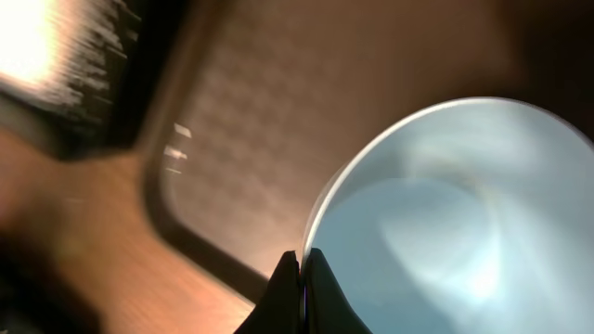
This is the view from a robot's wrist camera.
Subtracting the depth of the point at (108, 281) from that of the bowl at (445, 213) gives -9.3 cm.
